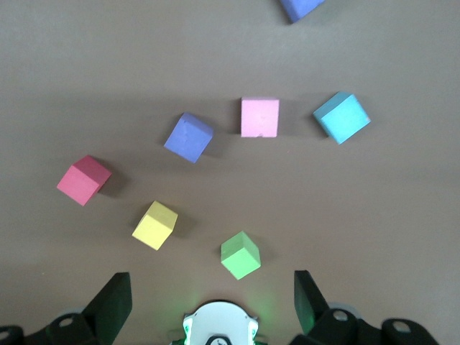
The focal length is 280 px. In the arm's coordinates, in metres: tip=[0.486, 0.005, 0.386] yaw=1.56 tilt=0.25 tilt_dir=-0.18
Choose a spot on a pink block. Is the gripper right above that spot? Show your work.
Pink block: at (85, 177)
Spot straight below the gripper: (232, 131)
Gap right in the image ≈ -0.263 m
Gap up in the image ≈ -0.068 m
Image right, in the arm's axes = (cos(yaw), sin(yaw)) = (cos(1.56), sin(1.56)) = (0.011, 1.000)
Image up, in the arm's axes = (-sin(yaw), cos(yaw)) = (-1.000, 0.011)
Move = gap right × image right + gap up × image up = -0.263 × (0.011, 1.000) + (-0.068) × (-1.000, 0.011) = (0.065, -0.264) m
Goal = tip + move = (0.486, 0.005) + (0.065, -0.264) = (0.551, -0.259) m
Length of the move = √(0.065² + (-0.264)²) = 0.272 m
Lined up (within 0.02 m)? 0.272 ≥ 0.02, so no
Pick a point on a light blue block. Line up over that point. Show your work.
Light blue block: at (342, 116)
Spot straight below the gripper: (232, 131)
Gap right in the image ≈ 0.184 m
Gap up in the image ≈ 0.038 m
Image right, in the arm's axes = (cos(yaw), sin(yaw)) = (cos(1.56), sin(1.56)) = (0.011, 1.000)
Image up, in the arm's axes = (-sin(yaw), cos(yaw)) = (-1.000, 0.011)
Move = gap right × image right + gap up × image up = 0.184 × (0.011, 1.000) + 0.038 × (-1.000, 0.011) = (-0.036, 0.184) m
Goal = tip + move = (0.486, 0.005) + (-0.036, 0.184) = (0.450, 0.189) m
Length of the move = √((-0.036)² + 0.184²) = 0.187 m
Lined up before the move (within 0.02 m)? 0.187 ≥ 0.02, so no
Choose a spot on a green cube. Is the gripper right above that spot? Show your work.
Green cube: at (240, 256)
Spot straight below the gripper: (232, 131)
Gap right in the image ≈ 0.017 m
Gap up in the image ≈ -0.243 m
Image right, in the arm's axes = (cos(yaw), sin(yaw)) = (cos(1.56), sin(1.56)) = (0.011, 1.000)
Image up, in the arm's axes = (-sin(yaw), cos(yaw)) = (-1.000, 0.011)
Move = gap right × image right + gap up × image up = 0.017 × (0.011, 1.000) + (-0.243) × (-1.000, 0.011) = (0.243, 0.014) m
Goal = tip + move = (0.486, 0.005) + (0.243, 0.014) = (0.729, 0.019) m
Length of the move = √(0.243² + 0.014²) = 0.243 m
Lined up (within 0.02 m)? 0.243 ≥ 0.02, so no
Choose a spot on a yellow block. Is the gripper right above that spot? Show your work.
Yellow block: at (155, 226)
Spot straight below the gripper: (232, 131)
Gap right in the image ≈ -0.146 m
Gap up in the image ≈ -0.171 m
Image right, in the arm's axes = (cos(yaw), sin(yaw)) = (cos(1.56), sin(1.56)) = (0.011, 1.000)
Image up, in the arm's axes = (-sin(yaw), cos(yaw)) = (-1.000, 0.011)
Move = gap right × image right + gap up × image up = -0.146 × (0.011, 1.000) + (-0.171) × (-1.000, 0.011) = (0.169, -0.148) m
Goal = tip + move = (0.486, 0.005) + (0.169, -0.148) = (0.655, -0.143) m
Length of the move = √(0.169² + (-0.148)²) = 0.225 m
Lined up (within 0.02 m)? 0.225 ≥ 0.02, so no
